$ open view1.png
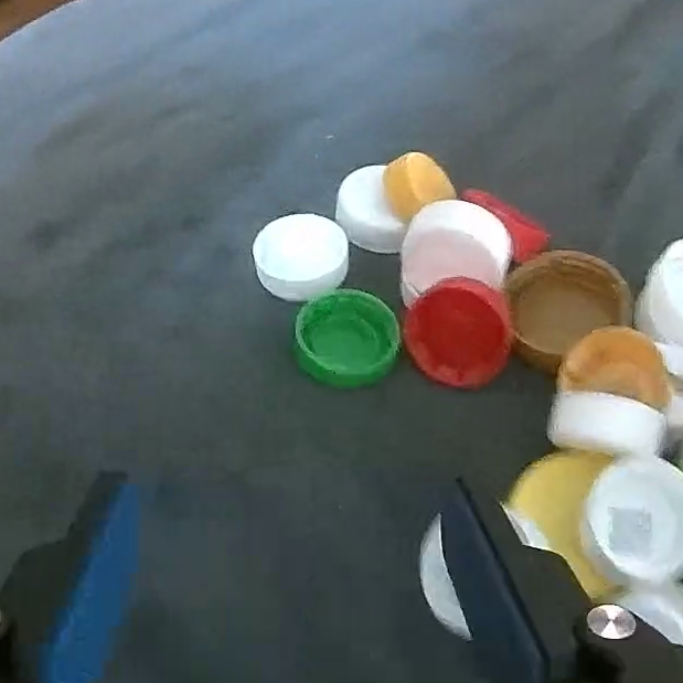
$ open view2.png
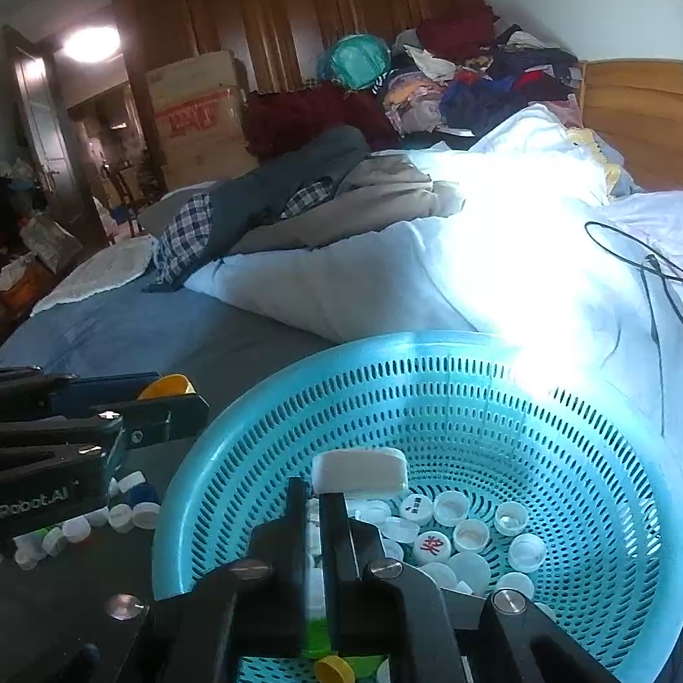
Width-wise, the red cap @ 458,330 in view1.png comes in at 30mm.
